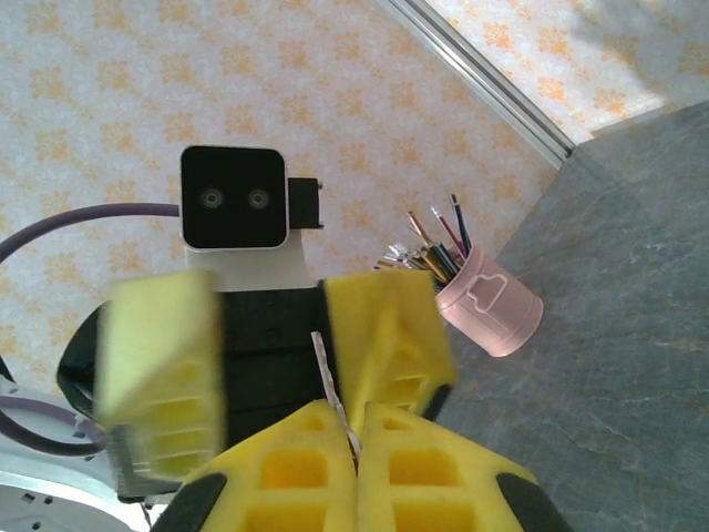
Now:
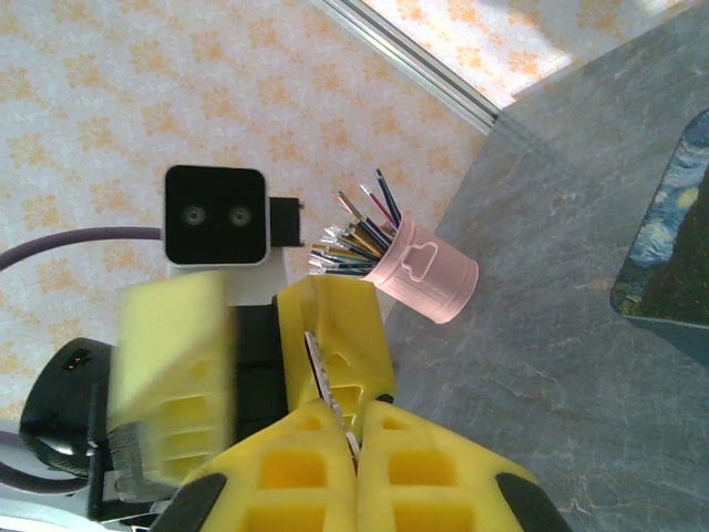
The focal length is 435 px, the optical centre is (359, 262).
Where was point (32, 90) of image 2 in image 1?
[129, 81]
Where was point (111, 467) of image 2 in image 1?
moved
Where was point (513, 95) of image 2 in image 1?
[592, 132]
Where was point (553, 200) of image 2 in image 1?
[634, 247]
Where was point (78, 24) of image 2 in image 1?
[178, 24]
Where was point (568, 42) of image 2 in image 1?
[663, 85]
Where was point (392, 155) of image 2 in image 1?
[459, 179]
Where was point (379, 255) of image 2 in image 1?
[445, 281]
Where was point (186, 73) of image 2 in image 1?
[270, 78]
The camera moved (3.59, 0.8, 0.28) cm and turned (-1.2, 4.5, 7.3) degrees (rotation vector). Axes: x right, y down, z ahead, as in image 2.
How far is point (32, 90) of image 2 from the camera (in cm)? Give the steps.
In image 1: (129, 81)
Lens distortion: small
Without the rotation = (129, 81) rotated by (1.2, -4.5, -7.3) degrees = (58, 96)
Disparity in x = 58 − 32 = 26 px
Pixels from centre = 58 − 359 = -301 px
Depth = (focal length × move right − pixels from centre × move ahead) ÷ disparity = (435 × 3.59 − (-301) × 0.28) ÷ 26 = (1561.65 − (-84.28)) ÷ 26 = 1645.93 ÷ 26 = 63.3 cm
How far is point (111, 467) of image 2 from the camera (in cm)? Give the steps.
In image 1: it moved, so can't triangulate
Depth by eye ≈ 14.2 cm
